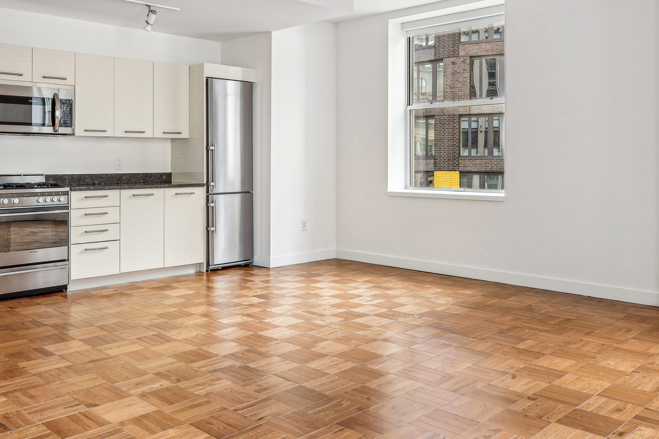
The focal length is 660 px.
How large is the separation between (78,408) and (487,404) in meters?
1.87

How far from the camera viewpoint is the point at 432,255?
6.62 metres

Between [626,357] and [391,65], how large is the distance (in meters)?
3.92

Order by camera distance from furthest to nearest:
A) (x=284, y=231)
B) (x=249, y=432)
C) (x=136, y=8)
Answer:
(x=284, y=231) > (x=136, y=8) > (x=249, y=432)

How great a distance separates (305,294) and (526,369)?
231 cm

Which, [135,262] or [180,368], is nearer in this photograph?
[180,368]

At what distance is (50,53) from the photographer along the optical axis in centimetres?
561

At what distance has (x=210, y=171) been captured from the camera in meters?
6.55

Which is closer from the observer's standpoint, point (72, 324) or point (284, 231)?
point (72, 324)

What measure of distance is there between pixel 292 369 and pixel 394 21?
429cm

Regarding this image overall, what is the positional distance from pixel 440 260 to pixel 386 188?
3.14ft

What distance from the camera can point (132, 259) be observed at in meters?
6.04

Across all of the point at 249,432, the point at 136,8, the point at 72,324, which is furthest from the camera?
the point at 136,8

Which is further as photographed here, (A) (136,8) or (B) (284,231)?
(B) (284,231)

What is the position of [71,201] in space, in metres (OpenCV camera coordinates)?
(-2.19, -0.17, 5.61)

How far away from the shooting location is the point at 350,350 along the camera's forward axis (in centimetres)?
399

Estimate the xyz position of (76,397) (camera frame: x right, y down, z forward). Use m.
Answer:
(-1.20, 0.83, 3.22)

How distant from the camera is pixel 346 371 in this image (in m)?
3.60

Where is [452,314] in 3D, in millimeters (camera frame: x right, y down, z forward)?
(891, 670, 4905)

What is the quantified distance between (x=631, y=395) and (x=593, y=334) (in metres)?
1.11

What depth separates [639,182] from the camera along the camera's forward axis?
5.11 m

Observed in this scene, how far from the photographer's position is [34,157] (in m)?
5.97

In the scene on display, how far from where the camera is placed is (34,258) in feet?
17.9
